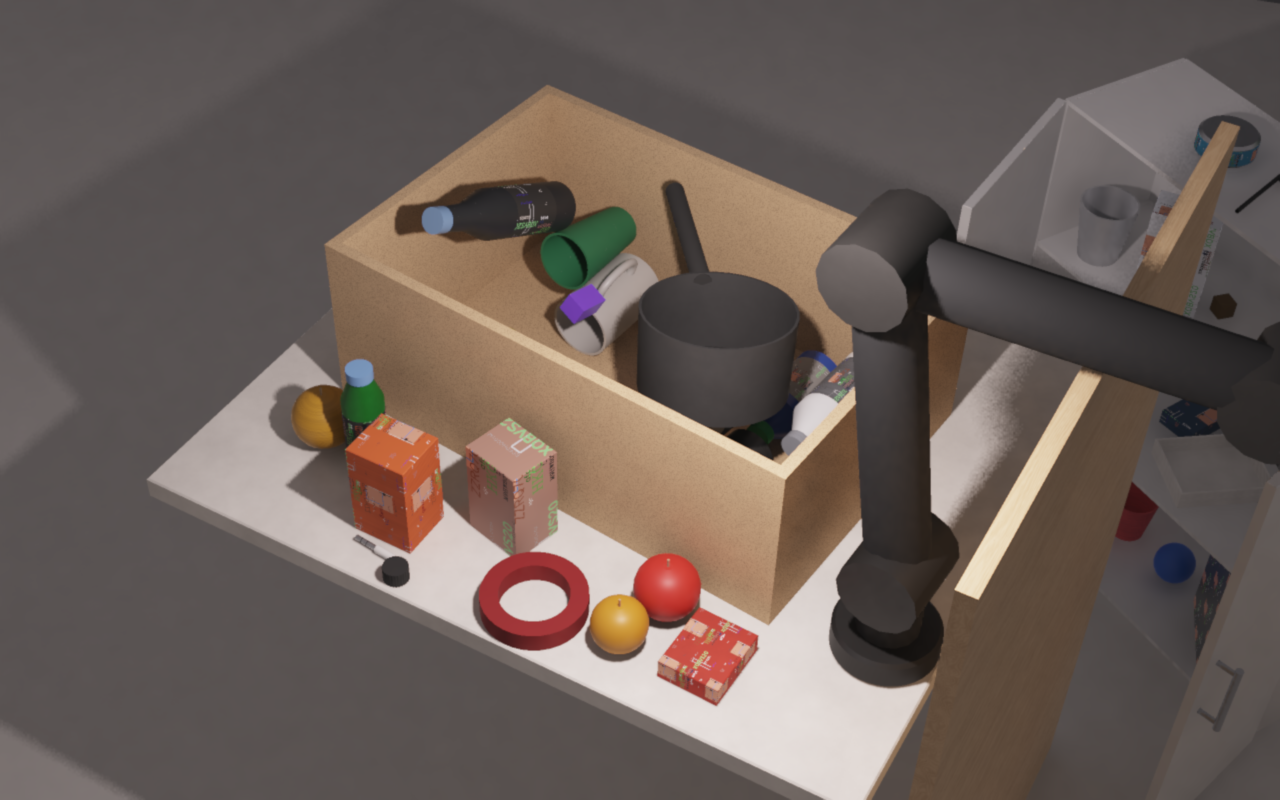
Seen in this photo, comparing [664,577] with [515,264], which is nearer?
[664,577]

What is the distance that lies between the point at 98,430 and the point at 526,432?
1.498 meters

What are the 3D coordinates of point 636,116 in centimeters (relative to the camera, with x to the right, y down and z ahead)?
(-0.8, -62.0, 386.9)

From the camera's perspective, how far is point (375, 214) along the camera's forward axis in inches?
78.36

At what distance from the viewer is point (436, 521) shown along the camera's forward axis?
1.941 m

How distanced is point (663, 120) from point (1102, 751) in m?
1.771

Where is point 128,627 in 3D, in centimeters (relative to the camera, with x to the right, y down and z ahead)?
(-81.0, 36.0, 280.1)

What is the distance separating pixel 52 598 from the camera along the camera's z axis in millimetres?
2841

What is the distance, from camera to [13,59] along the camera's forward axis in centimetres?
397.8

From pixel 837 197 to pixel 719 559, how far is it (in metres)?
1.951

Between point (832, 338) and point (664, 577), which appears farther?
point (832, 338)

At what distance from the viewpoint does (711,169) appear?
2.082m

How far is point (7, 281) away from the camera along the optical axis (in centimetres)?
341.3

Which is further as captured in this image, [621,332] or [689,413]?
[621,332]

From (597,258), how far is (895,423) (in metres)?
0.619

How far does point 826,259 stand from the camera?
59.24 inches

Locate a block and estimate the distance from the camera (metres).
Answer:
(582, 303), 2.059 metres

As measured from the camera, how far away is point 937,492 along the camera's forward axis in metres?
1.999
